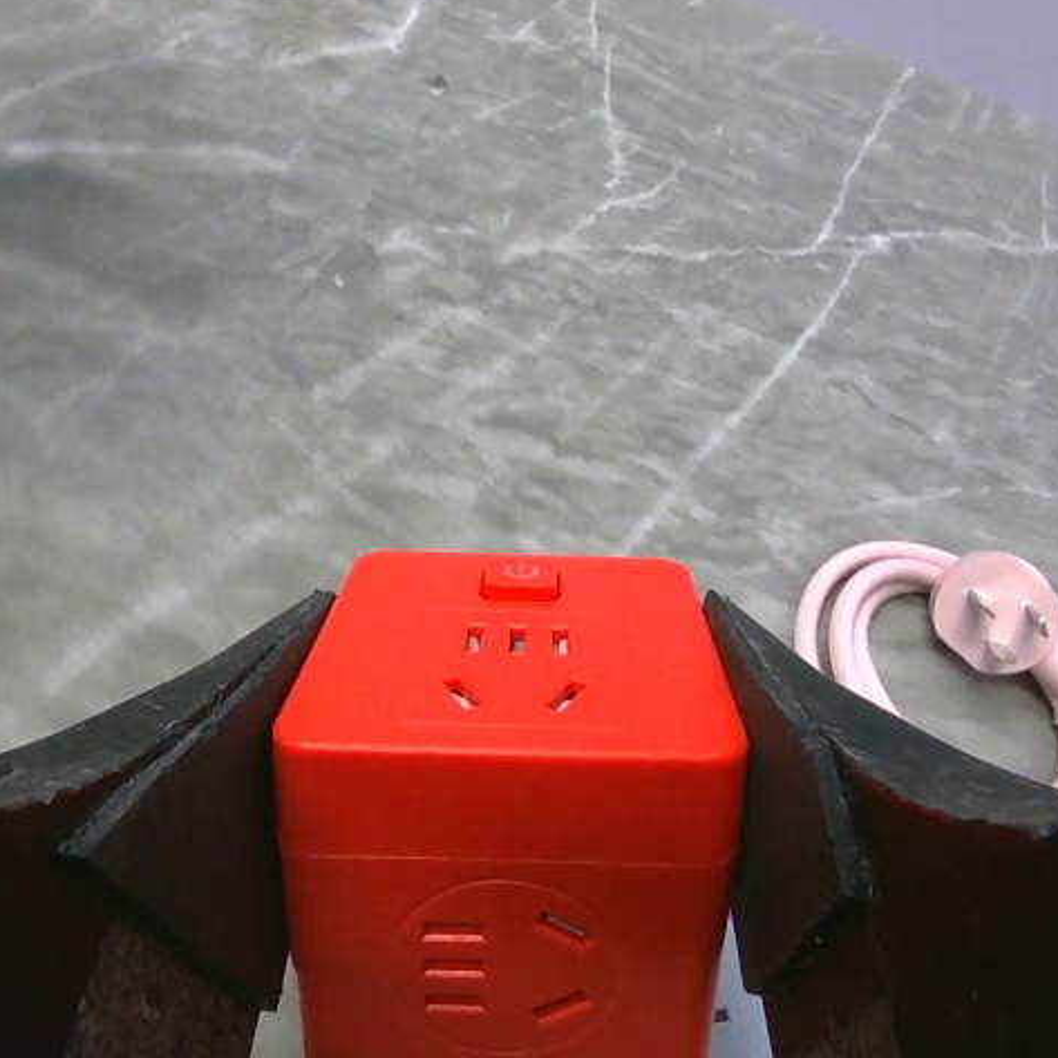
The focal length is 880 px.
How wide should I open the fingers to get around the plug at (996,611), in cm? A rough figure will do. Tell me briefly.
The plug at (996,611) is roughly 4 centimeters across.

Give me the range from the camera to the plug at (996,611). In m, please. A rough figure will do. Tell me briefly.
From the lens, the plug at (996,611) is about 0.27 meters away.

